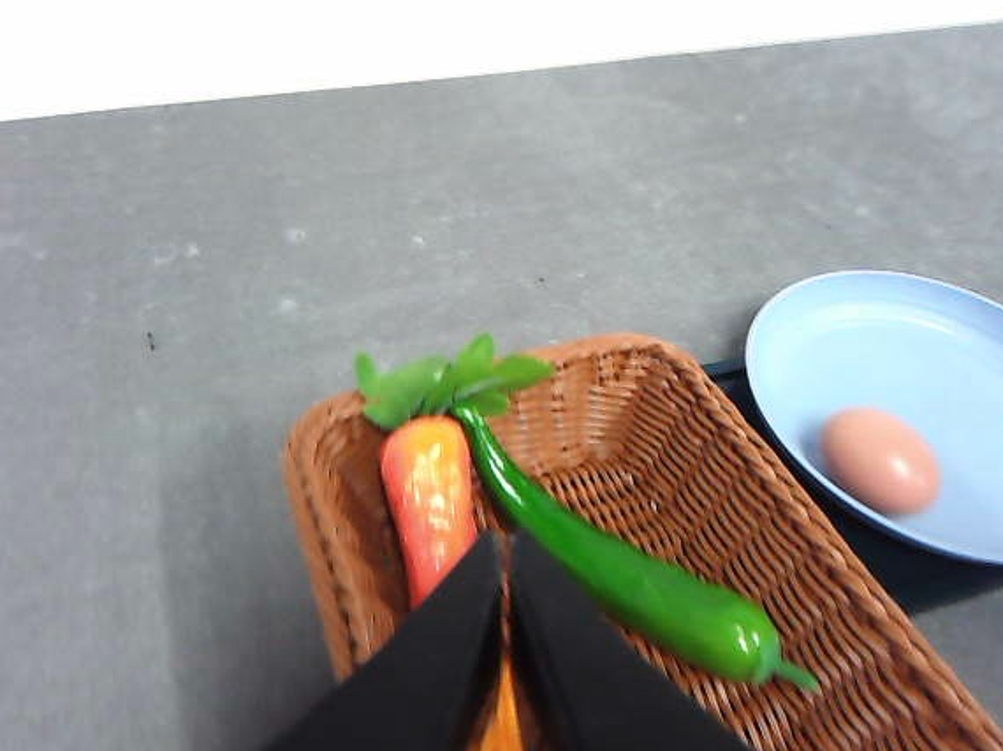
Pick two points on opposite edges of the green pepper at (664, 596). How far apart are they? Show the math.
Physical size ≈ 14.6 cm
Edges: (476, 465), (779, 676)
Size in pixels = √((779 − 476)² + (676 − 465)²) = 369 px
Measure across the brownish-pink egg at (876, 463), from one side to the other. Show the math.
Physical size ≈ 4.7 cm
Edges: (849, 491), (912, 429)
Size in pixels = √((912 − 849)² + (491 − 429)²) = 88 px
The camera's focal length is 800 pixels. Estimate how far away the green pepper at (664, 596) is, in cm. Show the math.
Depth = focal length × physical size ÷ size in pixels = 800 × 14.6 ÷ 369 = 31.7 cm
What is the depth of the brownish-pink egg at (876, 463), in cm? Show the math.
Depth = focal length × physical size ÷ size in pixels = 800 × 4.7 ÷ 88 = 42.7 cm
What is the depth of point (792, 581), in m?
0.325
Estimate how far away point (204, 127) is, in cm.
64.2
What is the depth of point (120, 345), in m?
0.458
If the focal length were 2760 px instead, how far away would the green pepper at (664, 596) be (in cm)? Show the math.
Depth = focal length × physical size ÷ size in pixels = 2760 × 14.6 ÷ 369 = 109.2 cm
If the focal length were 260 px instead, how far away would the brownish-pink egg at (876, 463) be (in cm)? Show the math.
Depth = focal length × physical size ÷ size in pixels = 260 × 4.7 ÷ 88 = 13.9 cm
